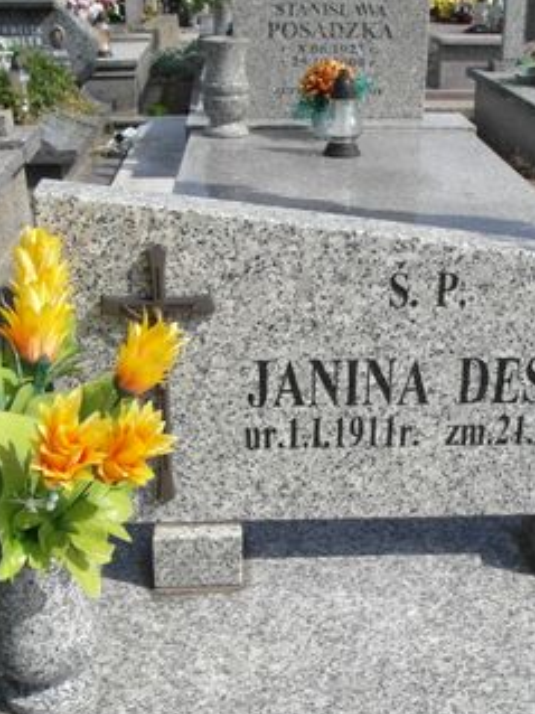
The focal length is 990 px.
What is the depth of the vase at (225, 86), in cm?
301.3
